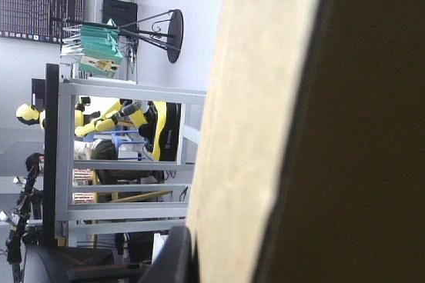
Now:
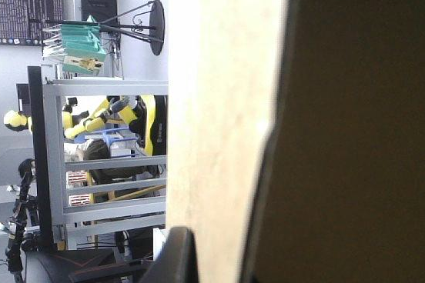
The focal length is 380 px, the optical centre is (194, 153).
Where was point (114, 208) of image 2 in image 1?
[116, 209]
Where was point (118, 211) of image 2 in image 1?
[121, 213]
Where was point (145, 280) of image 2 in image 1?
on the gripper
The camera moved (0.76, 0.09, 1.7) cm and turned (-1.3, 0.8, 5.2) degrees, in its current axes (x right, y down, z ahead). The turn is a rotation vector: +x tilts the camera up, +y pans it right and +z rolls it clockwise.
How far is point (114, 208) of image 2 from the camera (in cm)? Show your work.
Same point in image 1: (116, 209)
Lens distortion: small
Corrected for the turn = (116, 209) rotated by (1.3, -0.8, -5.2) degrees = (116, 207)
Parallax in x = 116 − 114 = 2 px, too small to triangulate
Depth by eye ≈ 173.2 cm
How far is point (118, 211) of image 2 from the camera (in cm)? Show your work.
Same point in image 1: (121, 213)
Lens distortion: small
Corrected for the turn = (121, 213) rotated by (1.3, -0.8, -5.2) degrees = (121, 211)
Parallax in x = 121 − 118 = 3 px, too small to triangulate
Depth by eye ≈ 174.3 cm
